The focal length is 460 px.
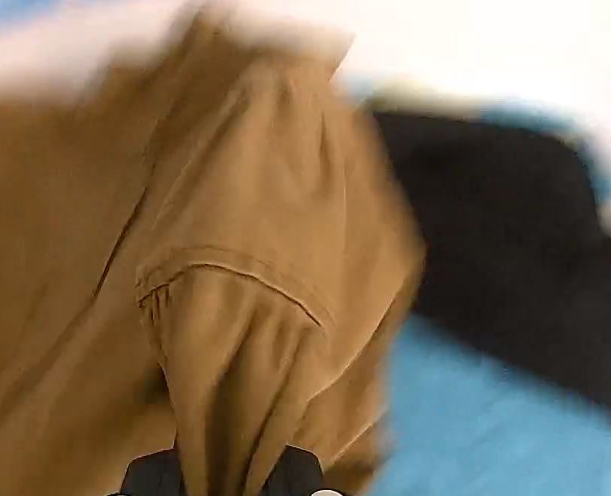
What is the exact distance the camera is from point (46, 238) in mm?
322

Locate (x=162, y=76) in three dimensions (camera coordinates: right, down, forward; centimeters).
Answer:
(-12.3, -15.8, 39.0)

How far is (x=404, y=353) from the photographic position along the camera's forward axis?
0.845ft

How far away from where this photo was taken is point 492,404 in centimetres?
23.2

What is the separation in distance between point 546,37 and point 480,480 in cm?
34.2

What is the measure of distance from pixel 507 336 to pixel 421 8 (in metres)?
0.269

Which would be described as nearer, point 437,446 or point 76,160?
point 437,446

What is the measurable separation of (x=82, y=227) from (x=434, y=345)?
262 mm

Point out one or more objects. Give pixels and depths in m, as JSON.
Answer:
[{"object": "blue cover", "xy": [495, 438], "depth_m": 0.219}, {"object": "dark garment", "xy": [503, 236], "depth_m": 0.279}]

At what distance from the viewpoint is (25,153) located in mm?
368

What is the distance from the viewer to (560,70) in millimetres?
349

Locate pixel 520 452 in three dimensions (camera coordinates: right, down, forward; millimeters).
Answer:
(119, 103, 214)

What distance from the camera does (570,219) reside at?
28.9cm

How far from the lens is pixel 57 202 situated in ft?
1.120

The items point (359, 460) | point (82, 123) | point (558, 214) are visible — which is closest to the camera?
point (359, 460)

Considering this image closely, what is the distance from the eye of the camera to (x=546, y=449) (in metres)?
0.213

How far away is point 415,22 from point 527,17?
0.323ft

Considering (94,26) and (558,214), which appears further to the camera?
(94,26)
